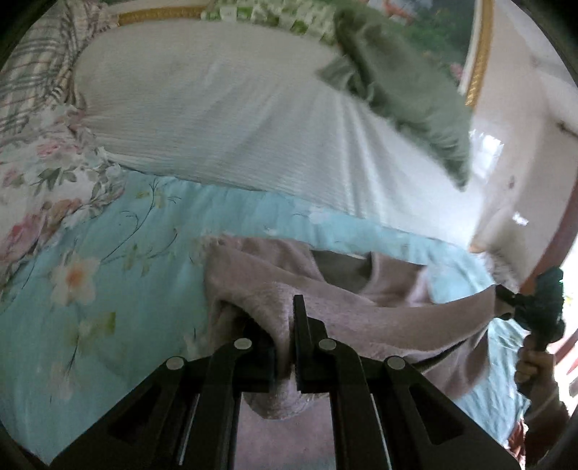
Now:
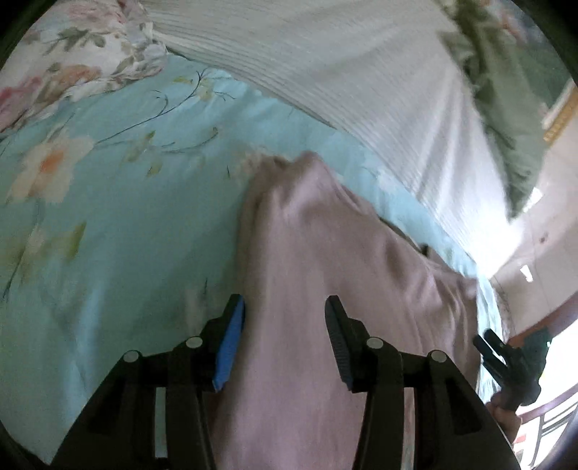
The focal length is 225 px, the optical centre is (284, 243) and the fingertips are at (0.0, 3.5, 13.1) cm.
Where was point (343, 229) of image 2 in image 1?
[281, 273]
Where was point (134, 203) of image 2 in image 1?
[140, 294]
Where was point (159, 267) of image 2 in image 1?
[165, 328]
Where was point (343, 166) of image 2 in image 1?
[275, 221]
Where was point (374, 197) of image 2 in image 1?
[308, 234]
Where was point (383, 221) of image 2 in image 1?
[316, 253]
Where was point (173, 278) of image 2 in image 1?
[175, 332]
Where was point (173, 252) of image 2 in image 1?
[171, 318]
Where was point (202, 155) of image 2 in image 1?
[172, 253]
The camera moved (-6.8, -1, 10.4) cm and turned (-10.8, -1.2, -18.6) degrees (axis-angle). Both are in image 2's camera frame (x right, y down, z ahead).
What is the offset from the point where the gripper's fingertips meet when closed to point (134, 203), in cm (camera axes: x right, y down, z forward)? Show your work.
In image 1: (140, 294)
Lens distortion: too large to triangulate
Depth by eye ~ 14.8 cm
Right of the camera ~ -11.9 cm
Down from the camera ~ -3.2 cm
From the fingertips = (right, down, depth) - fingertips = (-11.9, -3.2, 14.8) - (0.0, 3.5, 13.1) = (-11.9, -6.7, 1.7) cm
Is that point where the fingertips would close? no
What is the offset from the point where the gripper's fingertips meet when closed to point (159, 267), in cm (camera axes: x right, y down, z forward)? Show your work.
In image 1: (165, 328)
Lens distortion: too large to triangulate
Depth by eye ~ 14.0 cm
Right of the camera ~ -8.8 cm
Down from the camera ~ 1.7 cm
From the fingertips = (right, down, depth) - fingertips = (-8.8, 1.7, 14.0) - (0.0, 3.5, 13.1) = (-8.8, -1.8, 0.9) cm
Is that point where the fingertips would close? no
